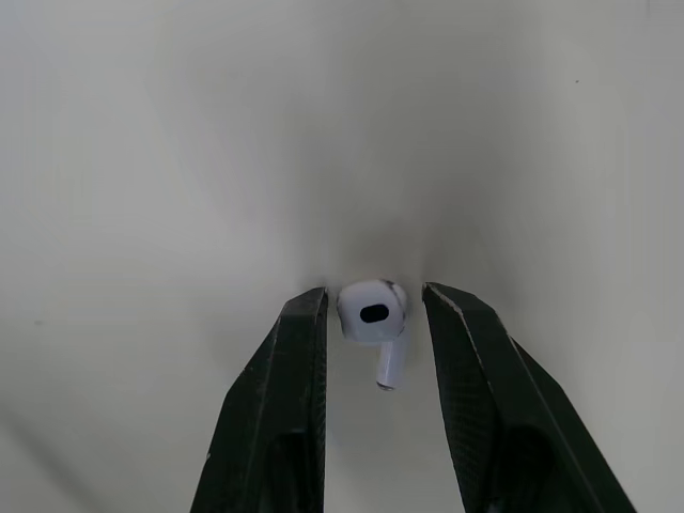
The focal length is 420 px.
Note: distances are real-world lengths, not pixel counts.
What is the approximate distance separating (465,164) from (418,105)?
1.7 centimetres

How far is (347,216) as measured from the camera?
0.312 ft

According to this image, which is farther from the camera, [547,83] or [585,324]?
[585,324]

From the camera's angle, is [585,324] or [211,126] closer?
[211,126]

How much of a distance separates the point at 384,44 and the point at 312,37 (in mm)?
14

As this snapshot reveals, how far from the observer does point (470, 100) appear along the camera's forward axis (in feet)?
0.290

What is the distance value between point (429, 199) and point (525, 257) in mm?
29

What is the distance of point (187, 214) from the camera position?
0.093 m

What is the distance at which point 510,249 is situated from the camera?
10.1 cm

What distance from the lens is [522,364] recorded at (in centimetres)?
6.6

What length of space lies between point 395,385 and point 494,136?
65mm

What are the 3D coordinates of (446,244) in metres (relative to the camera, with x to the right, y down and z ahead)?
(0.024, -0.003, 0.099)

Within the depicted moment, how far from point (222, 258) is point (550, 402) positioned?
2.84 inches

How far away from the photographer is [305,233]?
9.6 centimetres

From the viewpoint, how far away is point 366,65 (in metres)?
0.085

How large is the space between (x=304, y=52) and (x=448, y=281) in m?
0.061

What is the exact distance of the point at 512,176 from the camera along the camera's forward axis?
95 mm

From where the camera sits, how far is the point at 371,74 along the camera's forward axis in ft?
0.280

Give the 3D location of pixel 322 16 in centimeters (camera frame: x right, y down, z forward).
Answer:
(-0.4, -4.7, 8.1)

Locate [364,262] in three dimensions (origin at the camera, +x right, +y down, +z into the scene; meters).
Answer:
(0.005, 0.001, 0.099)
